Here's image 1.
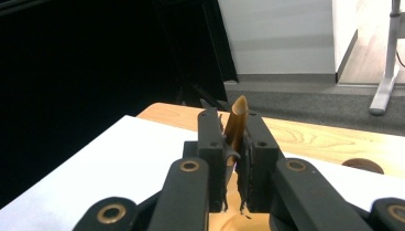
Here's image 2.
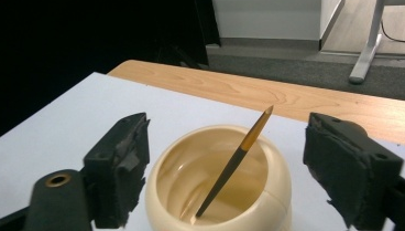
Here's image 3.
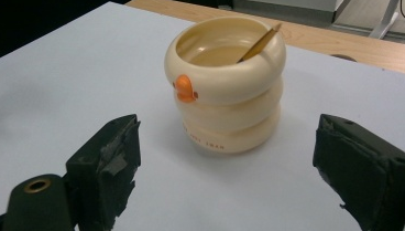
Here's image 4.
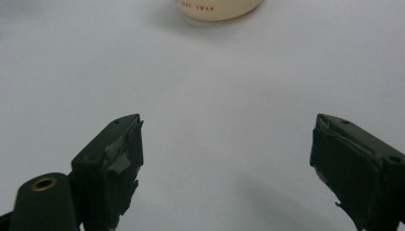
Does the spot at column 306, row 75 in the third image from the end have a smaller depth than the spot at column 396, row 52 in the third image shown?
No.
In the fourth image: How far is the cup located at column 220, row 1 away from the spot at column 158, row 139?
0.14 meters.
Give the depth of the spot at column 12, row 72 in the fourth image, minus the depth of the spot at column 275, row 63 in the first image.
-1.45 meters.
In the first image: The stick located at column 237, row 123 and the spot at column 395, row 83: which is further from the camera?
The spot at column 395, row 83.
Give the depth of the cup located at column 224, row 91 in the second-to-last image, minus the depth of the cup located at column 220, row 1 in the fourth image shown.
-0.05 meters.
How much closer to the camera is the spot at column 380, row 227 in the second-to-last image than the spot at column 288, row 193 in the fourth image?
0.07 meters.
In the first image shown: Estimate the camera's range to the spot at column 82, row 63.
1.12 meters.
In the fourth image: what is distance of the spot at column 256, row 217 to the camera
0.13 meters.
